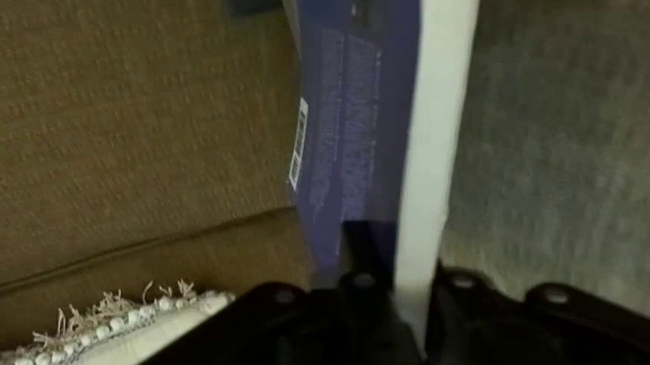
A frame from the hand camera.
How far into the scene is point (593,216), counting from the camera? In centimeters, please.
Roughly 25.4 centimeters

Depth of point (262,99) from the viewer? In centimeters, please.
Roughly 52.2 centimeters

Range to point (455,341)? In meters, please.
Roughly 0.116 meters

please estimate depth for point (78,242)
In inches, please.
Roughly 22.4 inches

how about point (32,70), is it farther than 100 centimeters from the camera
No

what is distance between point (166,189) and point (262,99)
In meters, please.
Roughly 0.136 meters

